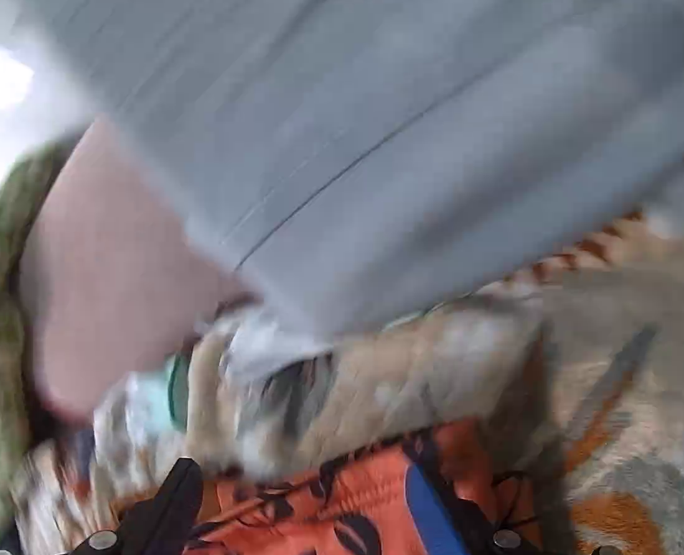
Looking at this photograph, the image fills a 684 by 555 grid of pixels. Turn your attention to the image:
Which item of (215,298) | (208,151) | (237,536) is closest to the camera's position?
(208,151)

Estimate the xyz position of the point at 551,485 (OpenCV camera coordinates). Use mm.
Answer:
(87, 76, 121)

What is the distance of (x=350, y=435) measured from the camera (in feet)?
0.64

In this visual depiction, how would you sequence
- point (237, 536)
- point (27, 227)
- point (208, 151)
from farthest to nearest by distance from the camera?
point (27, 227) > point (237, 536) > point (208, 151)

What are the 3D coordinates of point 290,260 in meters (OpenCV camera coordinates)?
(-0.018, -0.006, 0.132)

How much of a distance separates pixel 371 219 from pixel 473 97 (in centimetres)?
5.4

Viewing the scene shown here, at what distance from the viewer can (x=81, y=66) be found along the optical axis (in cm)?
14.2

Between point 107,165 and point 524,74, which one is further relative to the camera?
point 107,165

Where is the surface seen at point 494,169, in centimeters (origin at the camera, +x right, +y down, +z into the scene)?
(4.9, -3.7, 11.5)

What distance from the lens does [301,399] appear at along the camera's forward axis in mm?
222

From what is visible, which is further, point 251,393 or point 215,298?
point 215,298

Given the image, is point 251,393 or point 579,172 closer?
point 579,172

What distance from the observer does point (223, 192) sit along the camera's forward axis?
0.434 ft

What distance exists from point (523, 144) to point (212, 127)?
107mm

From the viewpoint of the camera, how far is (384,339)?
20.9 cm

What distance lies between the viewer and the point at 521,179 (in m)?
0.12

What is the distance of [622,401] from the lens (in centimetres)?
11.7

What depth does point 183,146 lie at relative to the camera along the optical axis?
0.13 meters

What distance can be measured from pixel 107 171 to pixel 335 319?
0.26 m

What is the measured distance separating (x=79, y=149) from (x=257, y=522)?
0.35m

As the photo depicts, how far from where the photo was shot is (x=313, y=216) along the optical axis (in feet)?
0.41

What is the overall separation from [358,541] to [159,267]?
245 millimetres

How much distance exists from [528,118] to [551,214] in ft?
0.11
